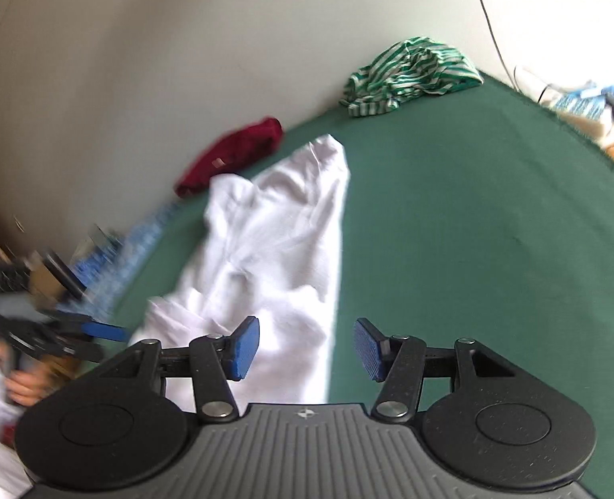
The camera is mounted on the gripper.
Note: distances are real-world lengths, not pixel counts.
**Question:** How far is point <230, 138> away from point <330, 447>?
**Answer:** Roughly 731 mm.

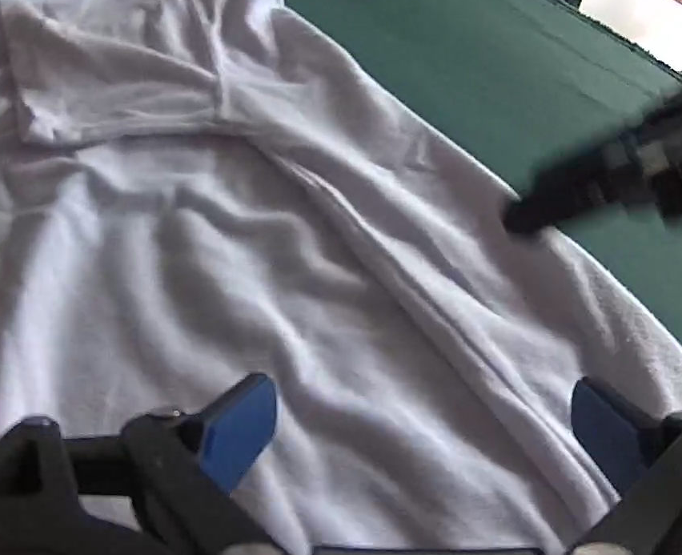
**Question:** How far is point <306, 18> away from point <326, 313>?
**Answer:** Roughly 290 mm.

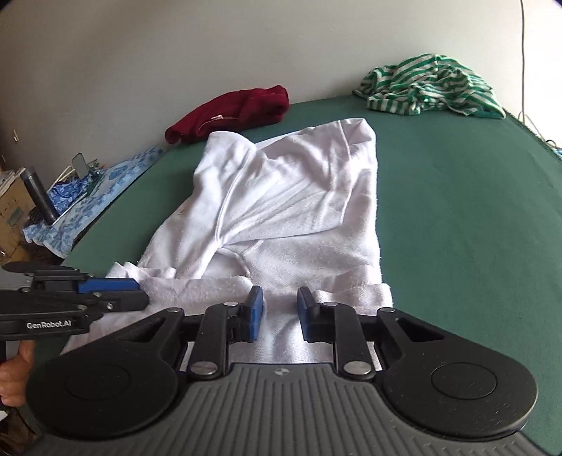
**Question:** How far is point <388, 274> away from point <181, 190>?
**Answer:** Roughly 325 mm.

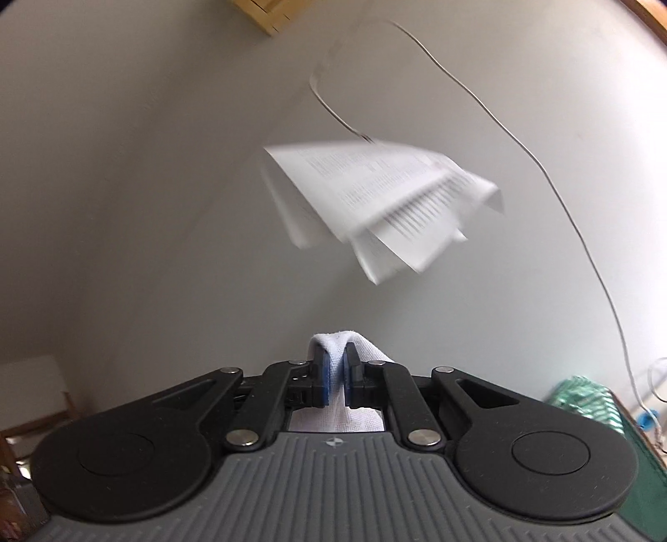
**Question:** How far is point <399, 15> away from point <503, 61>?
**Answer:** Roughly 317 mm.

